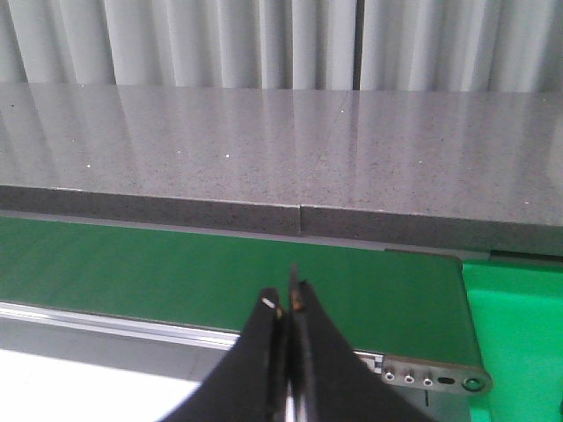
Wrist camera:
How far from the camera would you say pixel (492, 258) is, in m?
0.518

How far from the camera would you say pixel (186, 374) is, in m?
0.431

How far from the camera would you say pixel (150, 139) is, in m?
0.785

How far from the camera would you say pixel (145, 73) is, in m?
1.214

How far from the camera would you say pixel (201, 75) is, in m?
1.183

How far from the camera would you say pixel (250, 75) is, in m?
1.159

